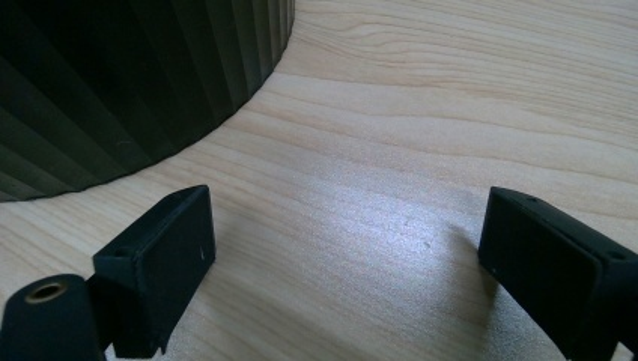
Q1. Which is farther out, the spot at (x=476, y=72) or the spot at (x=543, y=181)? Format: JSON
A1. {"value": "spot at (x=476, y=72)"}

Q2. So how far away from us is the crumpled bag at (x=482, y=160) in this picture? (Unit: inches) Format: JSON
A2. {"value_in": null}

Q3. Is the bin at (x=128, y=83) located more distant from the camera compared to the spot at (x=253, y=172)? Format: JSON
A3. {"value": false}

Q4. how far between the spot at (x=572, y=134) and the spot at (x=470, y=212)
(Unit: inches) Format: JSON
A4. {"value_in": 2.2}

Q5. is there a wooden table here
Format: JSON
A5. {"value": true}

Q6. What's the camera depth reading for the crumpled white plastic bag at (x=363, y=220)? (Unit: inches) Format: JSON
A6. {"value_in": null}

